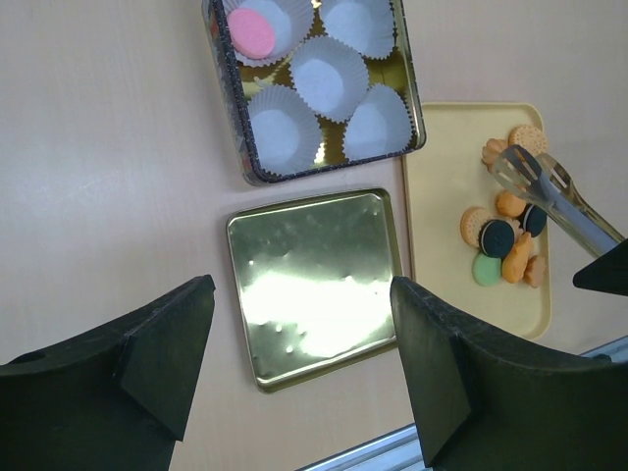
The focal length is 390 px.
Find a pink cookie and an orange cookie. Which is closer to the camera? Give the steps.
Pink cookie: at (251, 31), depth ≈ 32.7 cm
Orange cookie: at (476, 216), depth ≈ 45.1 cm
Compare the depths: 32.7 < 45.1
Answer: pink cookie
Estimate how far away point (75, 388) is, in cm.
6.5
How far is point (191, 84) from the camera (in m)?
0.327
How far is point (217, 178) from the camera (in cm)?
34.1
